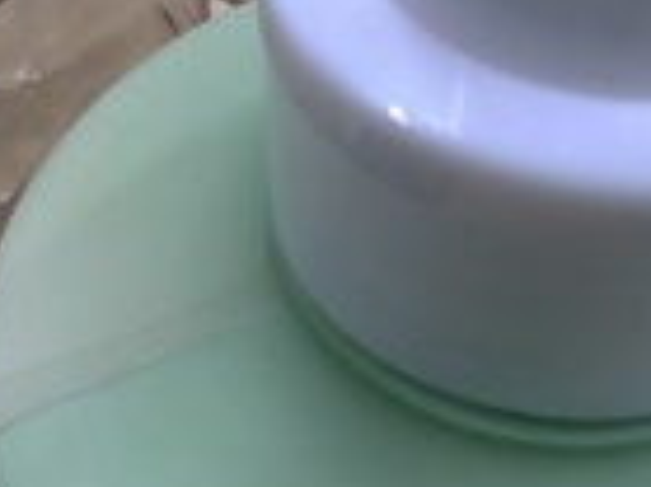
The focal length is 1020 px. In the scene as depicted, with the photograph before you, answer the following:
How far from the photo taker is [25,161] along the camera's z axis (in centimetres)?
33.2

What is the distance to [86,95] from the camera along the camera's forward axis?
33.6cm

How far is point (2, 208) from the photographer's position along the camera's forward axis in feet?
1.07

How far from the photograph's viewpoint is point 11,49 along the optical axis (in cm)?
30.6

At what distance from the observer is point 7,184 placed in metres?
0.33

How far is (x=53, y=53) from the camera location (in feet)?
1.04
